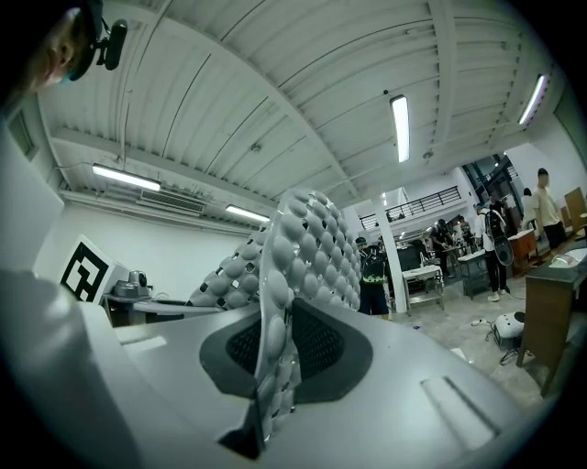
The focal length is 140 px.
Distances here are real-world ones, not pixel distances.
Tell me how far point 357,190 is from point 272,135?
2408mm

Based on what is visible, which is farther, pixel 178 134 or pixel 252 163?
pixel 252 163

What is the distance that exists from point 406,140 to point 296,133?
4.999 ft

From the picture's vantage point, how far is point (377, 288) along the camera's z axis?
183.4 cm

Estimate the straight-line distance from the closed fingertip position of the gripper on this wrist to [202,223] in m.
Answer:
4.127

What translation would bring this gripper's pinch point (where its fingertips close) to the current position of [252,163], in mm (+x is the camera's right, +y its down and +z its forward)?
(-678, -1272, 2097)

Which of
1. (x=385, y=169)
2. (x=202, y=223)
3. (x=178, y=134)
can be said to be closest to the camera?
(x=178, y=134)

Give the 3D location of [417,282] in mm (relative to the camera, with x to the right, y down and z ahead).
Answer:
(2691, 1034, 2352)

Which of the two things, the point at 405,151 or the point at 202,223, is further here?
the point at 202,223

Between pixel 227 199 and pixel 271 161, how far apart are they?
1545 millimetres

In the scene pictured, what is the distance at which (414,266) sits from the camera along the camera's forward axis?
2398 mm

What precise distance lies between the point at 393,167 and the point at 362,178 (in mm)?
712

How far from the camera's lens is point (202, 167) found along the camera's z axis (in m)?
2.114

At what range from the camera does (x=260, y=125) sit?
61.45 inches

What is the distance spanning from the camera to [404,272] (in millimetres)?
2364

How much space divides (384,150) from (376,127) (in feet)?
1.952

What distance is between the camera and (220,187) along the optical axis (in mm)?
2458

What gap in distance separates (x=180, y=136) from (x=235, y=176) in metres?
1.173

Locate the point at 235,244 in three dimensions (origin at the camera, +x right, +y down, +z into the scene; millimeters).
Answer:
(-1889, 309, 4418)

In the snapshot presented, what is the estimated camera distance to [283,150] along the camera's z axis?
200.9 cm

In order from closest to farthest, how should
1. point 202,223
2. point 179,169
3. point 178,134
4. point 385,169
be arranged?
1. point 178,134
2. point 179,169
3. point 385,169
4. point 202,223

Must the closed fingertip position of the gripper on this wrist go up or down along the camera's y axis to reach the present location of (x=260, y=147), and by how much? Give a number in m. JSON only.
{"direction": "up", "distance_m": 1.377}

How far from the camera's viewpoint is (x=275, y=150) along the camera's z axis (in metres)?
1.998

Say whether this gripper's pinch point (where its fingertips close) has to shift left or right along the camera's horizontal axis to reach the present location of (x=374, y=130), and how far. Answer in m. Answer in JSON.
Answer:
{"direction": "right", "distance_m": 1.200}

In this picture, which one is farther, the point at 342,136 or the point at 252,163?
the point at 252,163

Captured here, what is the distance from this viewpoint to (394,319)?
82.63 inches

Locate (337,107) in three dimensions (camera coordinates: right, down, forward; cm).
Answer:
(54.0, -152.3, 129.7)
